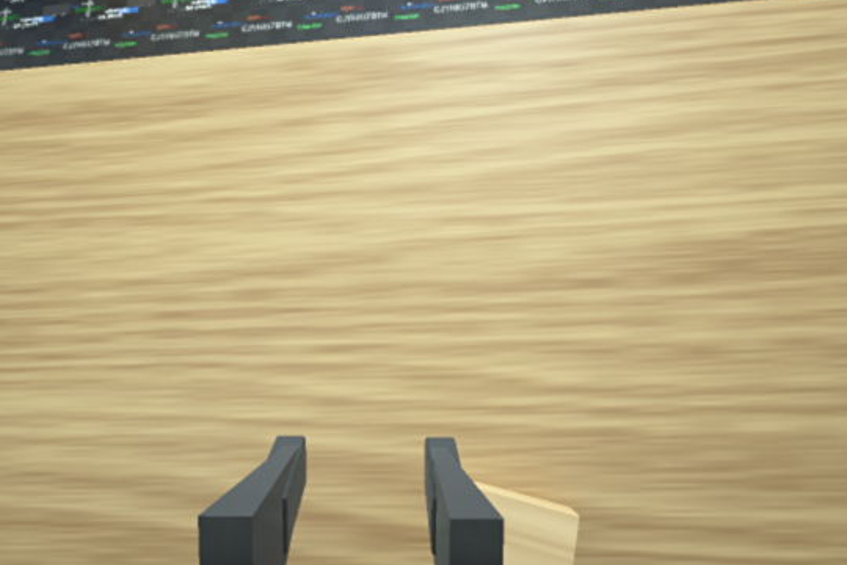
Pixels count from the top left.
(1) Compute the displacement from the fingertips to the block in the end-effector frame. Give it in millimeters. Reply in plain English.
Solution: In the tool frame, the block is offset from the fingertips by 58mm right, 42mm down and 25mm forward.
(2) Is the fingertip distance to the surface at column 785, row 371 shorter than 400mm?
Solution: yes
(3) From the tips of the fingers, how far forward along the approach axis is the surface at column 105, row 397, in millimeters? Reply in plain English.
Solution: Counting only the direction the gripper points, the surface at column 105, row 397 is ahead of the jaw tips by 76mm.
